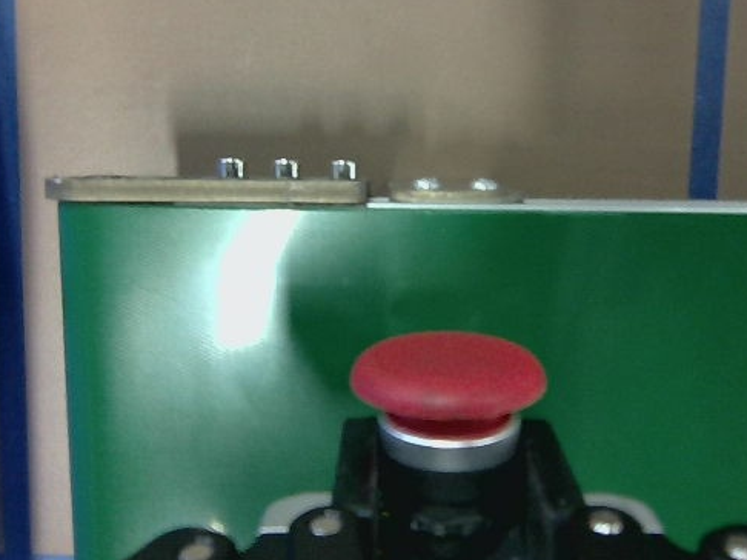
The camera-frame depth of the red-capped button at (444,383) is 133 mm.
